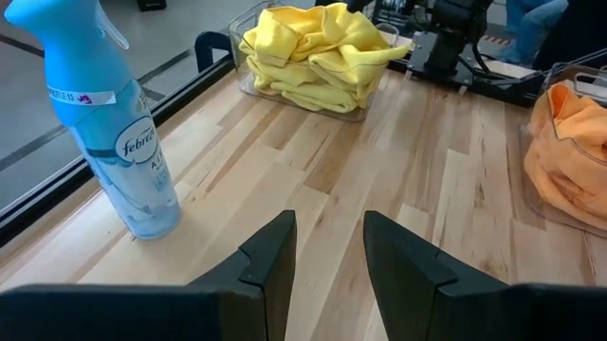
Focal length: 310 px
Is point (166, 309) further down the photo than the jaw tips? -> Yes.
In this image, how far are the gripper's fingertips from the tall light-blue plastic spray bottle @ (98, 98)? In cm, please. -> I'd put it at 19.2 cm.
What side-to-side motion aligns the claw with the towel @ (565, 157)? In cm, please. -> Best guess: 30.3 cm to the right.
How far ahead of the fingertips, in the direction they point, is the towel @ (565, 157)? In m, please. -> I'd say 0.255 m.
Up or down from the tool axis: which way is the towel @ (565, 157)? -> Shift down.
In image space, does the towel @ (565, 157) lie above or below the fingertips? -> In the 2D image, the towel @ (565, 157) is above the fingertips.
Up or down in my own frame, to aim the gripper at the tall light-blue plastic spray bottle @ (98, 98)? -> Go up.
